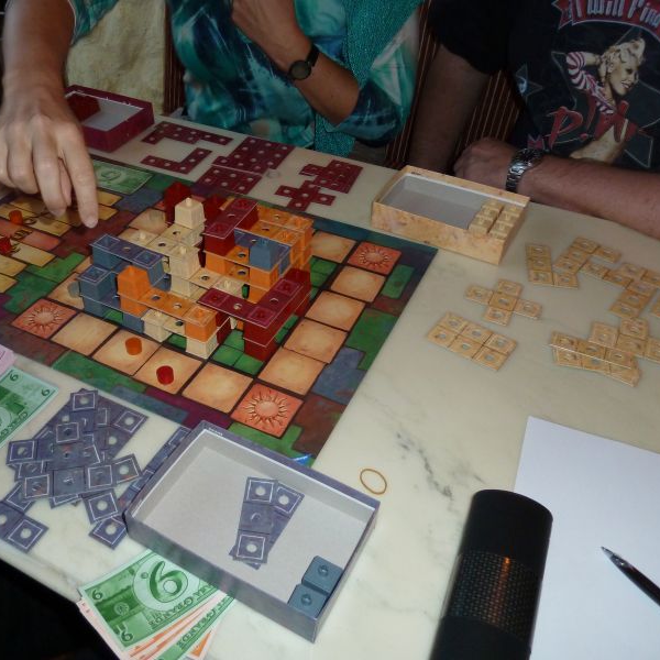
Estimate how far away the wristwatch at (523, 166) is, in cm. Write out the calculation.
Edges: (536, 149), (506, 190)
True size: about 6.4 cm
Apparent size = sqrt((536 - 506)^2 + (190 - 149)^2) = 51 px
Focal length: about 690 px
Depth = focal length * true size / apparent size = 690 * 6.4 / 51 = 86.6 cm
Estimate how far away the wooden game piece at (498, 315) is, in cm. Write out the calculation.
Edges: (484, 312), (511, 319)
True size: about 2.8 cm
Apparent size = sqrt((511 - 484)^2 + (319 - 312)^2) = 28 px
Depth = focal length * true size / apparent size = 690 * 2.8 / 28 = 69.0 cm
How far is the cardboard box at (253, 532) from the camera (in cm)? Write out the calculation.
Edges: (152, 477), (346, 577)
True size: about 16.0 cm
Apparent size = sqrt((346 - 152)^2 + (577 - 477)^2) = 218 px
Depth = focal length * true size / apparent size = 690 * 16.0 / 218 = 50.6 cm
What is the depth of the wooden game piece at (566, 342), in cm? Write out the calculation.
Edges: (550, 338), (578, 344)
True size: about 2.7 cm
Apparent size = sqrt((578 - 550)^2 + (344 - 338)^2) = 29 px
Depth = focal length * true size / apparent size = 690 * 2.7 / 29 = 64.2 cm
